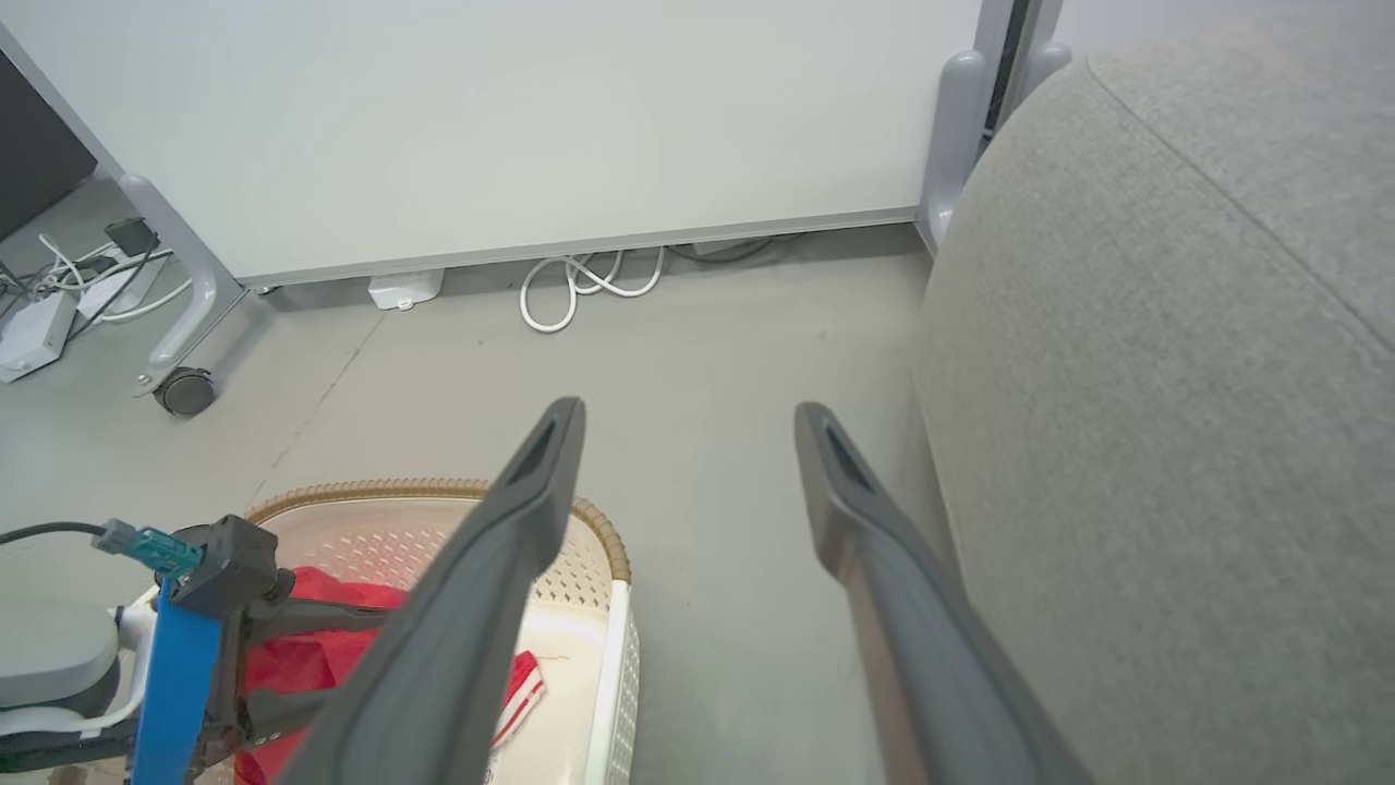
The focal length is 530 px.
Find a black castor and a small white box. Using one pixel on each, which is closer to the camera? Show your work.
Black castor: pixel (184, 389), depth ≈ 64.8 cm
Small white box: pixel (404, 291), depth ≈ 74.7 cm
Comparison: 64.8 < 74.7
Answer: black castor
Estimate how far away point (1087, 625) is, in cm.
17.3
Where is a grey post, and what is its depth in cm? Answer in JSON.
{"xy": [954, 132], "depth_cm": 54.6}
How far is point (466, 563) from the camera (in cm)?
7.0
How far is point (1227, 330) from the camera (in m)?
0.140
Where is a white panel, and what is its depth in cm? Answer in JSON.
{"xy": [489, 120], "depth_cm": 55.8}
